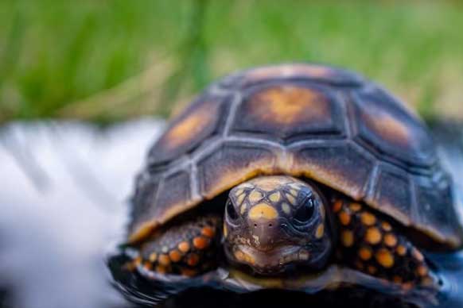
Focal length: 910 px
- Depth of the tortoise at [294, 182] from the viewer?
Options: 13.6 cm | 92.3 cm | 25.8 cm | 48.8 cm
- 25.8 cm
